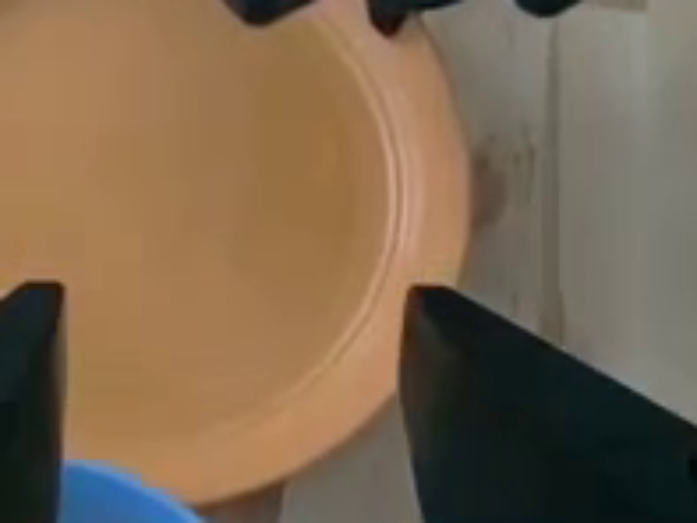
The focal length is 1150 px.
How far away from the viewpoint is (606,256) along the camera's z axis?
1.593 feet

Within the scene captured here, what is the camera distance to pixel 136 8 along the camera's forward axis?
18.48 inches

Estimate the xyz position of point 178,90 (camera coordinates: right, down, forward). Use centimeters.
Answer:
(-7.1, -7.1, 46.7)

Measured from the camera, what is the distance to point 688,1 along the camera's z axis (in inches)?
21.20

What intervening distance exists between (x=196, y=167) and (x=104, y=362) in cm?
8.8

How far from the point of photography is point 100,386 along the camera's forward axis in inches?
16.51

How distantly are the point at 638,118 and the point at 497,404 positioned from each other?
44.3 centimetres

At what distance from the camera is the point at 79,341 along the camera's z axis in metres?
0.423

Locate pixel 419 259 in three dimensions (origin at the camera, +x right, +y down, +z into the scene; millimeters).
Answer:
(26, -2, 463)

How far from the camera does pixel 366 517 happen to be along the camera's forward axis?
42.8 cm

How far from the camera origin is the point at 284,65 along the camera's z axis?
48.1 cm

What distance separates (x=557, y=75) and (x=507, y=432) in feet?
1.442

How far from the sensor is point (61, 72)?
0.457 m

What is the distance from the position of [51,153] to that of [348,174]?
0.395 feet

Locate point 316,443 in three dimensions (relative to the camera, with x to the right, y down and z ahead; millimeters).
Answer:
(-13, 65, 425)

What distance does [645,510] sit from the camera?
0.071 meters
